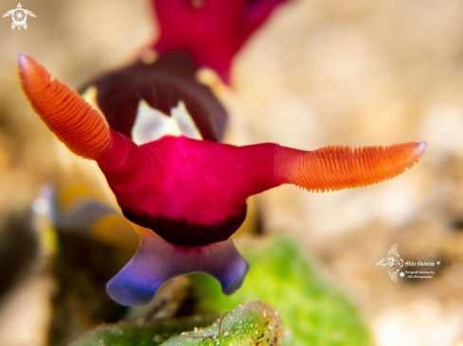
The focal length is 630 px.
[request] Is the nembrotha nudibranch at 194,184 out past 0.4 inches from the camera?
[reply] Yep
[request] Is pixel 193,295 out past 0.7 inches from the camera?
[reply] Yep
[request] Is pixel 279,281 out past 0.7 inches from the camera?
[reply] Yep
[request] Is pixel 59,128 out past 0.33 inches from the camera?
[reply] Yep
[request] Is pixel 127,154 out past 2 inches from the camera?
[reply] Nope
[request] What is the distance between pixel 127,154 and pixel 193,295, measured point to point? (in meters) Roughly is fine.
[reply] 0.01 meters
